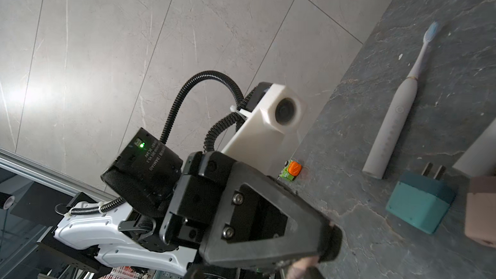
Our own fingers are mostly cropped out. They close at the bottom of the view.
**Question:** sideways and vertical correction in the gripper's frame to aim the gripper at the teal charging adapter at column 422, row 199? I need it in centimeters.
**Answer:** Aligning the claw with the teal charging adapter at column 422, row 199 in gripper coordinates takes 15.4 cm right and 3.8 cm down.

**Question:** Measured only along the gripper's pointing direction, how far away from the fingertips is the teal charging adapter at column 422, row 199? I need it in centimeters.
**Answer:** It's 10.0 cm.

